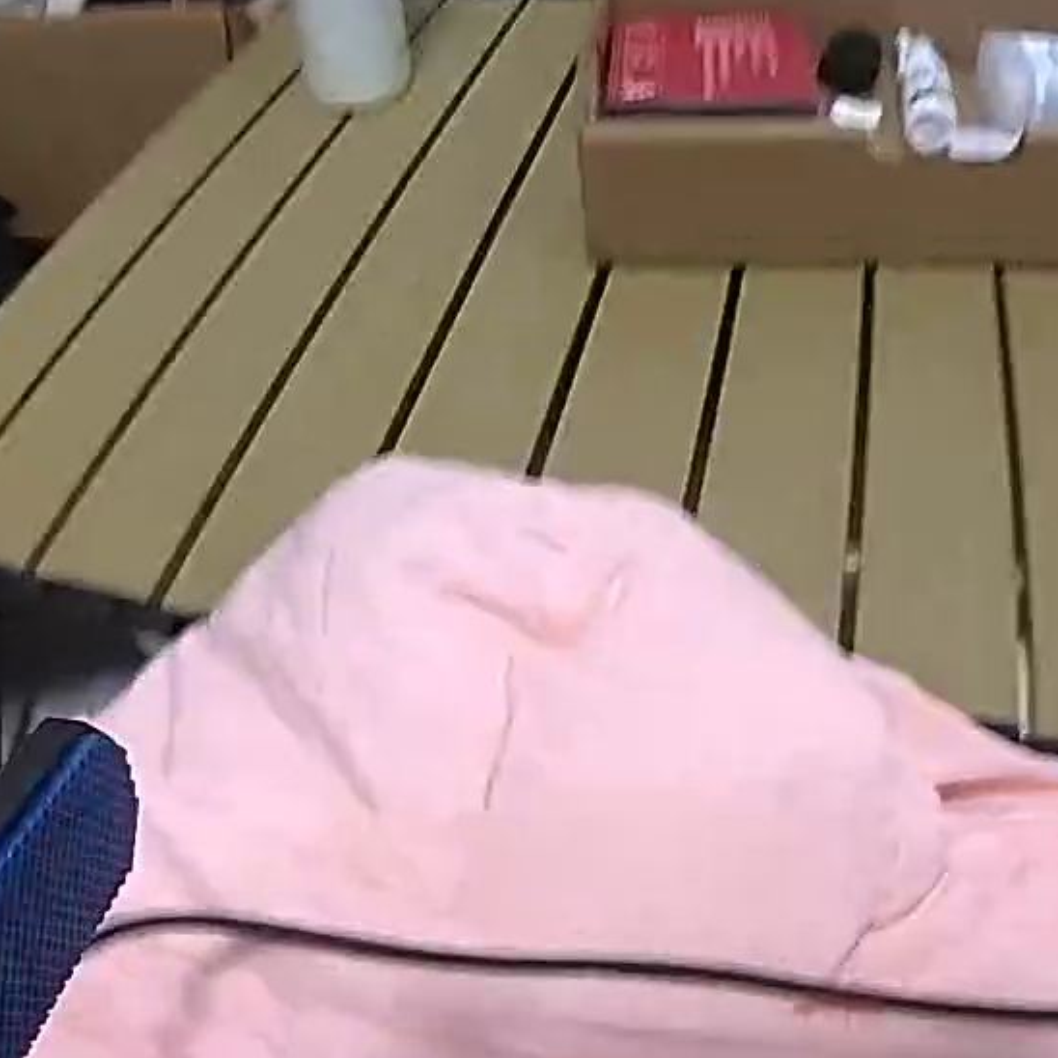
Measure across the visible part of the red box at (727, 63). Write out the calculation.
Real size ≈ 11.0 cm
Edge pixels: (603, 63), (817, 63)
Size in the image = 817 - 603 = 214 px
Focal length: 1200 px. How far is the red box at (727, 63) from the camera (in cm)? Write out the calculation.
Distance from the camera = focal length × real size / size in the image = 1200 × 11.0 / 214 = 61.7 cm
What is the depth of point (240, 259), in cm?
54.5
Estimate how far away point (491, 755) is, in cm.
26.8
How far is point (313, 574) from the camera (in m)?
0.312
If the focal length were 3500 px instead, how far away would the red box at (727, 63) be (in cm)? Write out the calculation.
Distance from the camera = focal length × real size / size in the image = 3500 × 11.0 / 214 = 179.9 cm
